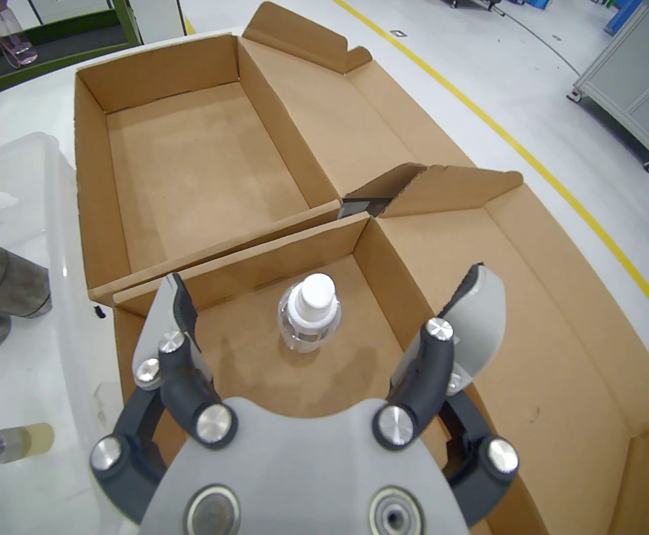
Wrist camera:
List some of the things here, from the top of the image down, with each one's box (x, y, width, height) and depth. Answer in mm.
- cardboard box: [75, 3, 398, 302]; 311 mm
- cardboard box: [115, 166, 534, 367]; 205 mm
- clear bottle: [278, 273, 63, 80]; 113 mm

